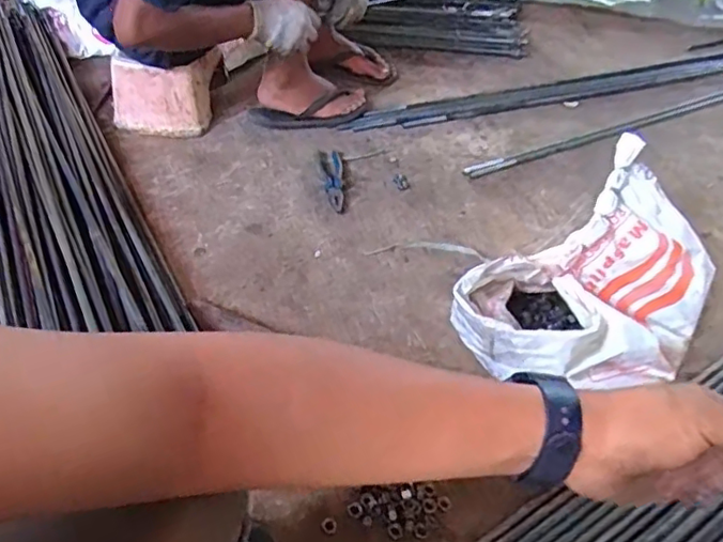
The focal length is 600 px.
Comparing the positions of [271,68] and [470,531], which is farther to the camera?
[271,68]

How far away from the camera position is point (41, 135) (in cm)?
107.7

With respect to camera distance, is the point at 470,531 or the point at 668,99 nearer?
the point at 470,531

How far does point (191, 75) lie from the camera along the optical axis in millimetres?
1179

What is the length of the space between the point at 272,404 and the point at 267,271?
29.51 inches

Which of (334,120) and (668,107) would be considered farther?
(668,107)

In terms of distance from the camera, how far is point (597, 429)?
356mm

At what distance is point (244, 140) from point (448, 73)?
21.82 inches

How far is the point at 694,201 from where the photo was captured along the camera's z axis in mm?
1289

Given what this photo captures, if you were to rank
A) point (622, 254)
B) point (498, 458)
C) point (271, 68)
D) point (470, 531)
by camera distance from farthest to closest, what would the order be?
point (271, 68)
point (622, 254)
point (470, 531)
point (498, 458)

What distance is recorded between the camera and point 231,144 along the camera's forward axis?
1.229m

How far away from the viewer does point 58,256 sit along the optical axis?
914 millimetres

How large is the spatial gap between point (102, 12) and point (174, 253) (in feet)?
1.424

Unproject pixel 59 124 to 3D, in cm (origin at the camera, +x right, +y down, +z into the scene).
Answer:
(-62.2, -30.2, 115.4)

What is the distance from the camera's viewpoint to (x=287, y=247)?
1.071m

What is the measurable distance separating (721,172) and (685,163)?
0.069m

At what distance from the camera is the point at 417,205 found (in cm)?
119.1

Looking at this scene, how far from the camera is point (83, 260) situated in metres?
0.895

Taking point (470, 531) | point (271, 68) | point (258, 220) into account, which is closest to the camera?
point (470, 531)

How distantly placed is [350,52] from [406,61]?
0.168m

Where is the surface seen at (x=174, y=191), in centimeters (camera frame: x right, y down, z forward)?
(-36.3, -15.3, 112.4)

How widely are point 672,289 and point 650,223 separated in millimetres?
108

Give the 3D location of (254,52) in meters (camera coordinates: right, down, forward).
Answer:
(-0.257, -0.516, 1.394)
